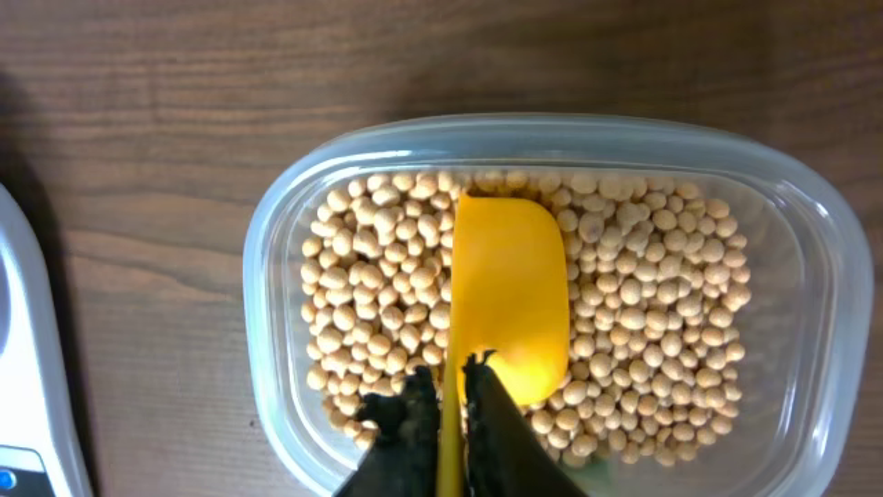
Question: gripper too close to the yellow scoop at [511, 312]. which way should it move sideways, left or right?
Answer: Left.

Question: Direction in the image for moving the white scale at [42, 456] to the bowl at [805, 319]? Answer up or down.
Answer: Up.

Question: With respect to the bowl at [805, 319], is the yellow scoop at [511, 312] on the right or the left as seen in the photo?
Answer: Left.

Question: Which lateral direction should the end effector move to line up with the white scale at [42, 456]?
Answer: Left.

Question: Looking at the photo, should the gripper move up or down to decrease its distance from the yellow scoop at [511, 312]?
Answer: Up.

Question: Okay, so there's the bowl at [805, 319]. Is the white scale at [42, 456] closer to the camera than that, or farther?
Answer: Farther.

